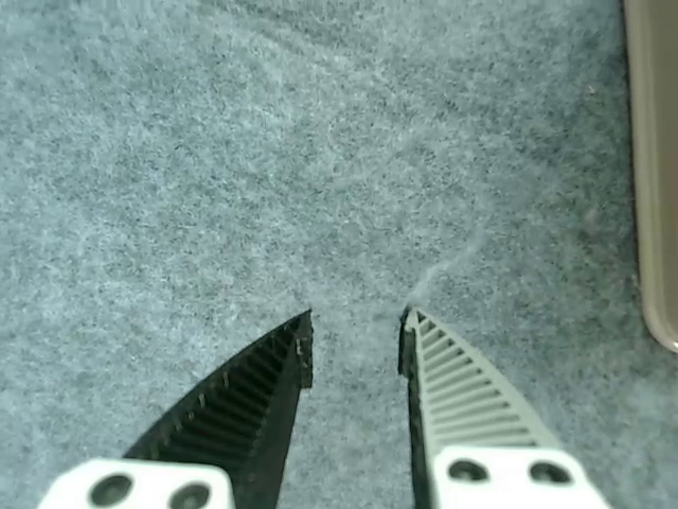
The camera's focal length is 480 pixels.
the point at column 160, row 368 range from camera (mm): 158
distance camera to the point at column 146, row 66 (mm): 153
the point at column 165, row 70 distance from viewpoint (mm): 153
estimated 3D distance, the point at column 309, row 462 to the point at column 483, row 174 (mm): 110
